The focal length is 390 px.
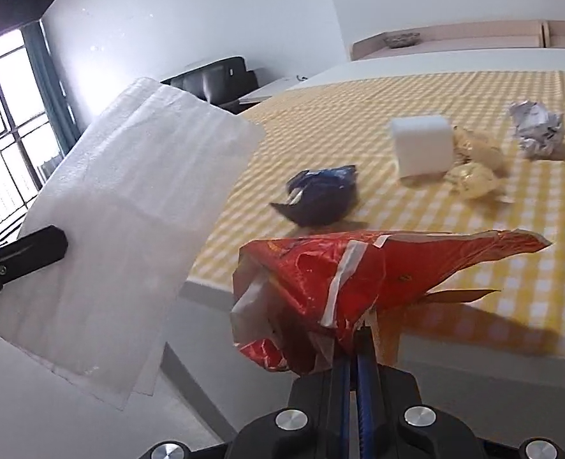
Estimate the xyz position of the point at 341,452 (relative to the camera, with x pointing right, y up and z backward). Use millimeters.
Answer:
(11, -47, -72)

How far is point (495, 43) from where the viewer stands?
4.092 feet

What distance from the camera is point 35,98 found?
14.746 feet

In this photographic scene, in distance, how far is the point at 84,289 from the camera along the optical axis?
8.04 inches

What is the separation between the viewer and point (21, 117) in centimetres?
441.0

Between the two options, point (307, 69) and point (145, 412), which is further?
point (307, 69)

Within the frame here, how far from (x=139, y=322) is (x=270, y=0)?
2.595 meters

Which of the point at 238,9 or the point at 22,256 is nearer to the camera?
the point at 22,256

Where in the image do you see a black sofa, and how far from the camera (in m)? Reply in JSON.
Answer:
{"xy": [212, 84], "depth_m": 2.645}

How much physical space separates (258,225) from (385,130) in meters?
0.270

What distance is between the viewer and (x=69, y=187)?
0.683 ft

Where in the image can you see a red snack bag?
(371, 278)

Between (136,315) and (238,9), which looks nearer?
(136,315)

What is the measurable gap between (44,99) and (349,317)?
5792 millimetres

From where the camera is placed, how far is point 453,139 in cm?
36.2

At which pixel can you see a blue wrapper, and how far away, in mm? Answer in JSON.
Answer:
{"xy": [321, 193], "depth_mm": 352}

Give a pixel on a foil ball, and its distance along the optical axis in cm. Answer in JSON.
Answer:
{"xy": [537, 129], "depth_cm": 33.6}

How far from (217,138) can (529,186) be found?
11.03 inches

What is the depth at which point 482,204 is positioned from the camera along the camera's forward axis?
0.312 metres

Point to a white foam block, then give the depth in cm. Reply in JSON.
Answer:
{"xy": [423, 145], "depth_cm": 37.1}

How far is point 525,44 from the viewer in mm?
1111

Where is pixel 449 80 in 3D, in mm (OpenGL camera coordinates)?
(351, 330, -756)
